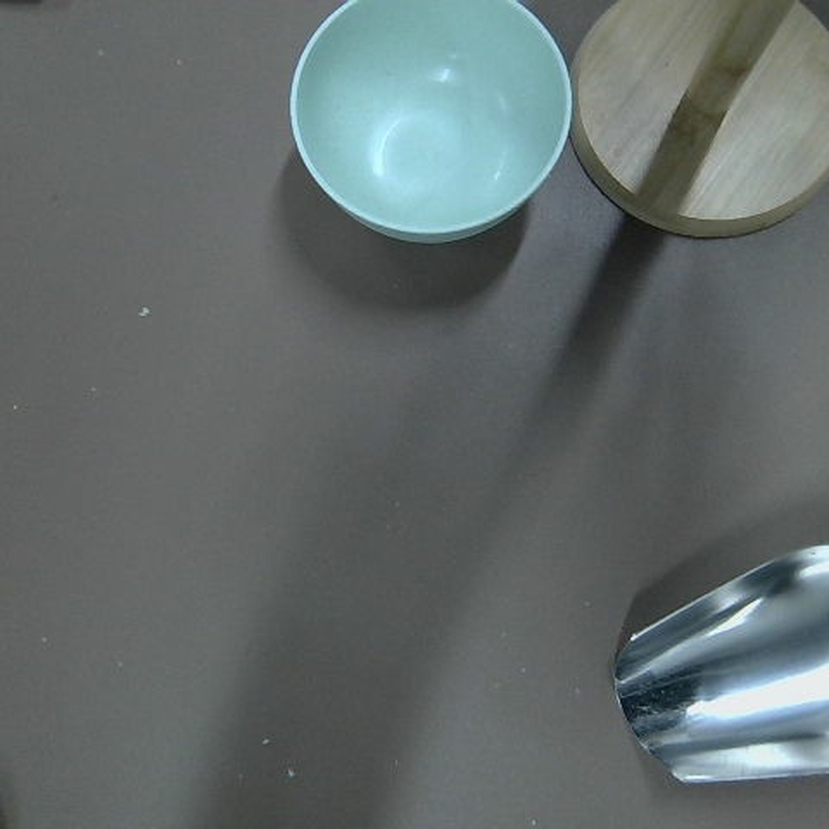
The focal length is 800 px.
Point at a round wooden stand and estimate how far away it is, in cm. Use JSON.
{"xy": [712, 116], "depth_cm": 42.0}
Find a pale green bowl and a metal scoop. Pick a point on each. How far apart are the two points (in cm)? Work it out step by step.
Pale green bowl: pixel (432, 104), depth ~ 43.0 cm
Metal scoop: pixel (819, 664), depth ~ 37.0 cm
Gap across the image ~ 33.4 cm
Depth gap = 43.0 - 37.0 = 6.0 cm
Distance = sqrt(gap across the image**2 + depth gap**2) = sqrt(33.4**2 + 6.0**2) = 33.9 cm
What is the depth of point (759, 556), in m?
0.397
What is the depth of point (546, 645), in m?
0.392
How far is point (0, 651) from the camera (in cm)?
40.0
